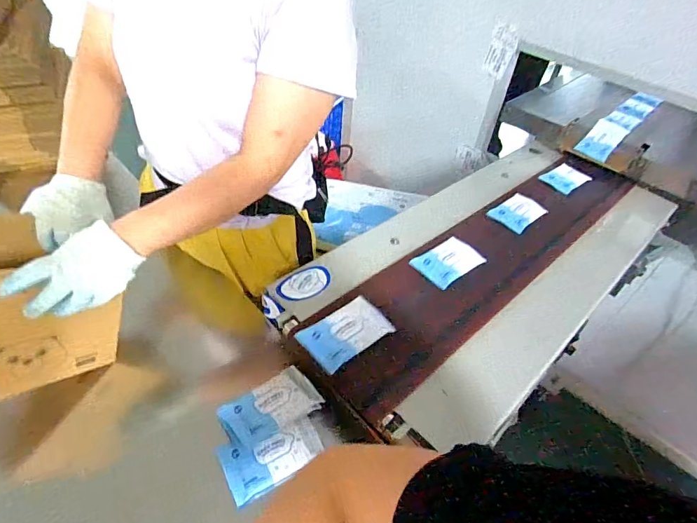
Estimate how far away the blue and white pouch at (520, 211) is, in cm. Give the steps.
Edges: (486, 214), (547, 211)
Real size ≈ 15.2 cm
Size in pixels = √((547 - 486)² + (214 - 211)²) = 61 px
Focal length ≈ 410 px
Depth = focal length · real size / size in pixels = 410 · 15.2 / 61 = 102.2 cm
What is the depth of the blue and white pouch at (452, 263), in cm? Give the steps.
Edges: (408, 263), (486, 259)
Real size ≈ 15.3 cm
Size in pixels = √((486 - 408)² + (263 - 259)²) = 78 px
Depth = focal length · real size / size in pixels = 410 · 15.3 / 78 = 80.4 cm
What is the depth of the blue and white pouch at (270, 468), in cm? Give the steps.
Edges: (225, 479), (323, 444)
Real size ≈ 14.6 cm
Size in pixels = √((323 - 225)² + (479 - 444)²) = 104 px
Depth = focal length · real size / size in pixels = 410 · 14.6 / 104 = 57.6 cm
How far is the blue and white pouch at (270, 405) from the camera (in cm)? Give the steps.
Edges: (224, 433), (311, 384)
Real size ≈ 14.9 cm
Size in pixels = √((311 - 224)² + (433 - 384)²) = 100 px
Depth = focal length · real size / size in pixels = 410 · 14.9 / 100 = 61.1 cm
